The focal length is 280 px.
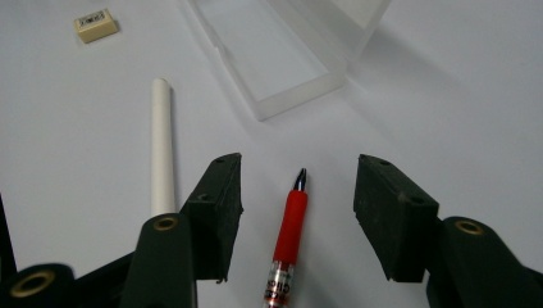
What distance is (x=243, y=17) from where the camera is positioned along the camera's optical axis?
0.846 feet

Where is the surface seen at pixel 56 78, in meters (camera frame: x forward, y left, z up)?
(0.236, 0.183, 0.064)

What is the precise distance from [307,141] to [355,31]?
0.08 metres

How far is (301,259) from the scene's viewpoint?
14.5cm

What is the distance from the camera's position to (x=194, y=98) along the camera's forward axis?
0.21 metres

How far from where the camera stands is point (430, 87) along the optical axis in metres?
0.20

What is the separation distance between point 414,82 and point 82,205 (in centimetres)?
23.7

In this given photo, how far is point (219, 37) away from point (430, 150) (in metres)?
0.19

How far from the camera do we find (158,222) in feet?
0.22

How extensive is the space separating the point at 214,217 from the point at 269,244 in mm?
87

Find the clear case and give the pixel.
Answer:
(275, 60)

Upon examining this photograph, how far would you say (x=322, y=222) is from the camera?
0.504ft

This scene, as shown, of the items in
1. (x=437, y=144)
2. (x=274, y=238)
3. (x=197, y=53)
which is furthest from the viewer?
(x=197, y=53)

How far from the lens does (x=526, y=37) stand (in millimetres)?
213

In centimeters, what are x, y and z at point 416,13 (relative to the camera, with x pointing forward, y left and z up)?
(23.9, -12.6, 12.1)

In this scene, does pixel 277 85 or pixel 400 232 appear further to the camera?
pixel 277 85

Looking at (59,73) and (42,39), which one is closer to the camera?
(59,73)

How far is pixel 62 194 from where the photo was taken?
0.18m
